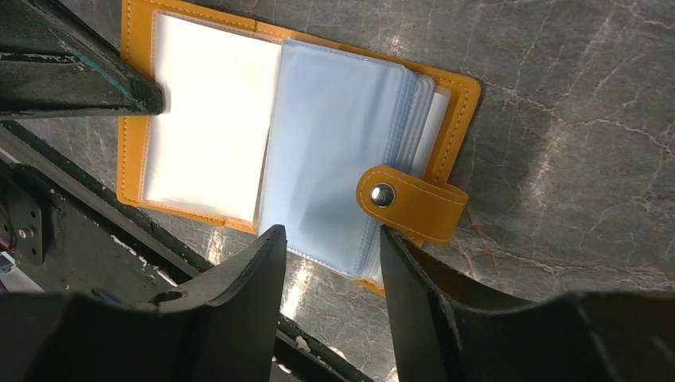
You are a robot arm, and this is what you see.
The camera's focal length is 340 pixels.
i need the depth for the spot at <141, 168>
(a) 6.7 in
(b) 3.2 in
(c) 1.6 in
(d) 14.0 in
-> (a) 6.7 in
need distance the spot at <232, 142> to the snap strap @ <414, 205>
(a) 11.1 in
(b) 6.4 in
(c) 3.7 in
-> (c) 3.7 in
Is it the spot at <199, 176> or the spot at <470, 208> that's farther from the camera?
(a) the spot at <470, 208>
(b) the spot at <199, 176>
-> (b) the spot at <199, 176>
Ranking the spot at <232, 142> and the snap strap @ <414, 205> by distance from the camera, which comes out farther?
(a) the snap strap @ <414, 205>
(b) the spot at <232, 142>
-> (b) the spot at <232, 142>
